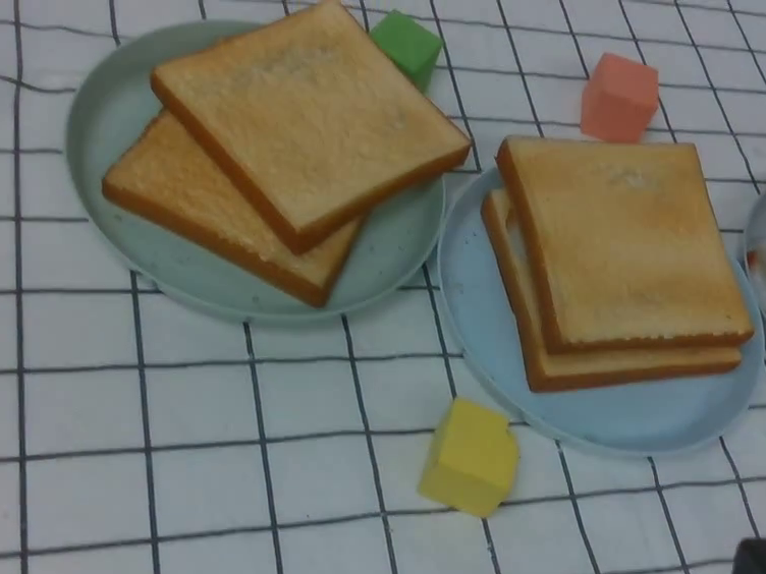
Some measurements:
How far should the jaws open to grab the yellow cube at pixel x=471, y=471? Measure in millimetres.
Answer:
41
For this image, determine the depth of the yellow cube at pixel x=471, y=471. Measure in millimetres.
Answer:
393
